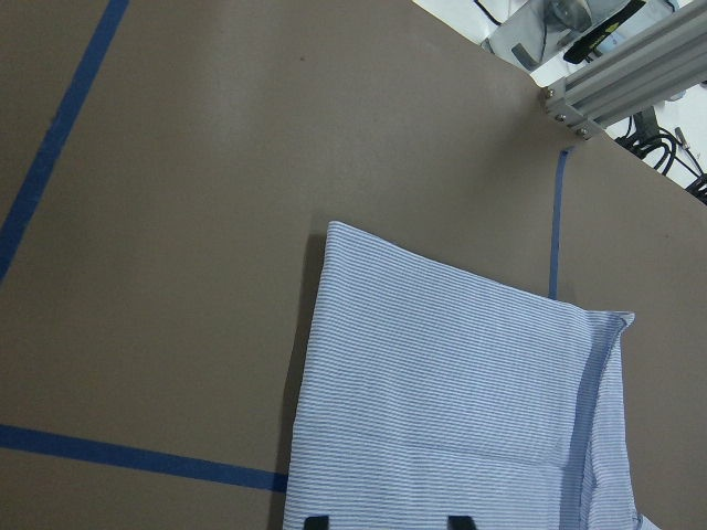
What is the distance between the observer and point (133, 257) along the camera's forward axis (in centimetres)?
28.6

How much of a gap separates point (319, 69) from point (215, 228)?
0.501 feet

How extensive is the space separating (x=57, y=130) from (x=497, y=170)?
342mm

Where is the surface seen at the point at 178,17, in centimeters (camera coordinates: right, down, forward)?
(-11.4, -16.3, 33.3)

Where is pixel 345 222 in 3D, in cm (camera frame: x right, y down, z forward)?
(-0.6, -3.2, 36.5)

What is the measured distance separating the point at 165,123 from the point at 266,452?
20.7cm

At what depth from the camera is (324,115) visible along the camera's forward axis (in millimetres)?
375

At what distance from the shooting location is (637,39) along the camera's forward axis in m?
0.43

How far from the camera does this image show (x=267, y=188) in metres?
0.34

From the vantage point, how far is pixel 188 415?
283mm

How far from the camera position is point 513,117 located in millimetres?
487

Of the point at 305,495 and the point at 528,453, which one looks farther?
the point at 528,453

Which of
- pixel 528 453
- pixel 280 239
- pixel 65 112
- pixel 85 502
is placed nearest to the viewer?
pixel 85 502

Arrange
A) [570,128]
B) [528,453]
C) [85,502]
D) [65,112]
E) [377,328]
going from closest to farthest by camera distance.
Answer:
[85,502] < [65,112] < [377,328] < [528,453] < [570,128]

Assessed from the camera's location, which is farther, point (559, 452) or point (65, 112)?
point (559, 452)

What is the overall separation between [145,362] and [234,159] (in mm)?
137

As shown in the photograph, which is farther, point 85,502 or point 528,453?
point 528,453

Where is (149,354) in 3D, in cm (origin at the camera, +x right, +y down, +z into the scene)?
(-11.1, 4.7, 28.0)

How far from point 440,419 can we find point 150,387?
0.648 ft

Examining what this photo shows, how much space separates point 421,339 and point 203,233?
0.559 feet

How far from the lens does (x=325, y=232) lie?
355 millimetres

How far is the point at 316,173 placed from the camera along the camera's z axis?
1.184 ft

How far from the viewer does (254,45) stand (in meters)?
0.36
